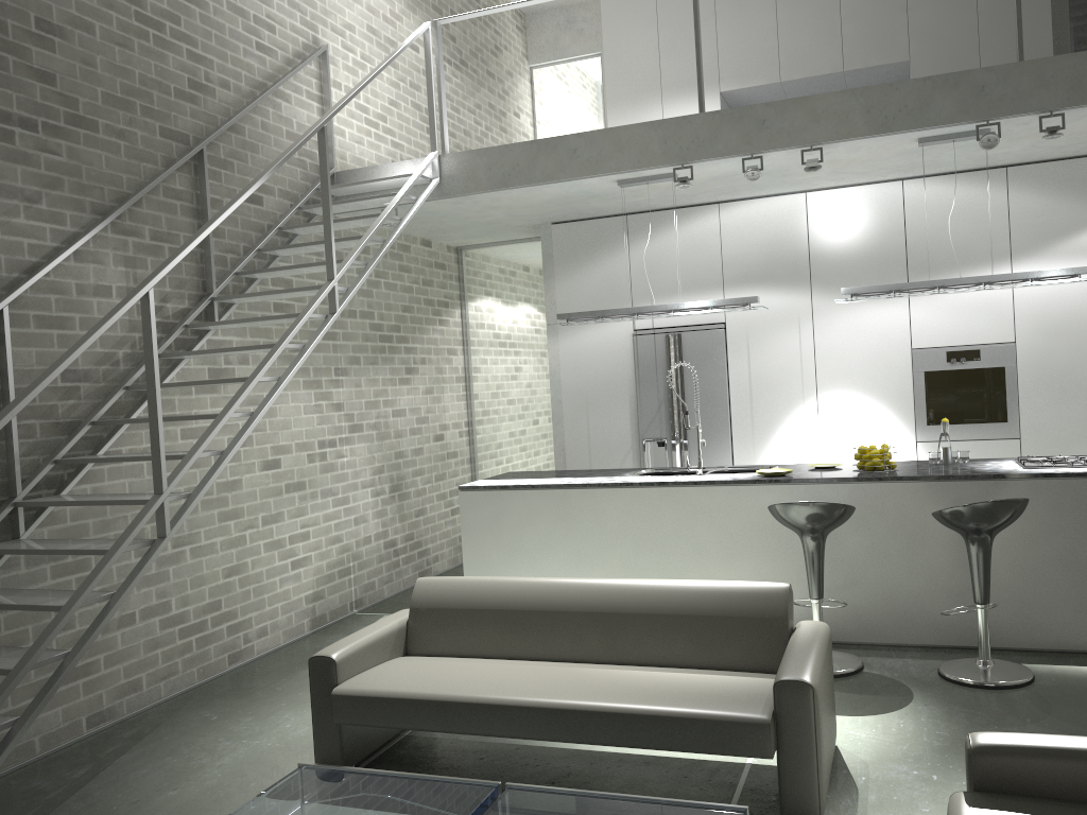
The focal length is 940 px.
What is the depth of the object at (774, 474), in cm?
576.8
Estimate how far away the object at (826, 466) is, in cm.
605.3
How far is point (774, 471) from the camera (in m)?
5.76
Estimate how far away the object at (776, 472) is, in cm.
576.8
